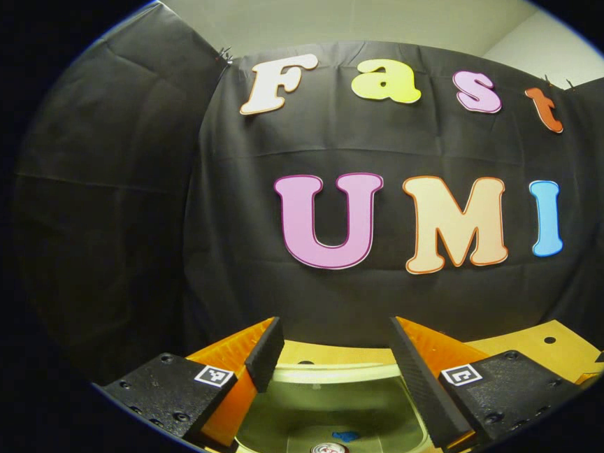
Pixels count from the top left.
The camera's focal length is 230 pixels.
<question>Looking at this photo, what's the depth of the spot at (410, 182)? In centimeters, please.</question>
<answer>53.0</answer>
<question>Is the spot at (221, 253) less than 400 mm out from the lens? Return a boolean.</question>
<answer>false</answer>
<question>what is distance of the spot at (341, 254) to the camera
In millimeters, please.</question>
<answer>600</answer>
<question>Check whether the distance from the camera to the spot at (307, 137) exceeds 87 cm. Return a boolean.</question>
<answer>false</answer>
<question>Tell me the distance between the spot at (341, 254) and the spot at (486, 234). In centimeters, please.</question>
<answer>43.4</answer>
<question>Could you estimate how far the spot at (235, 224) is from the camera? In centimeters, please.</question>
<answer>69.5</answer>
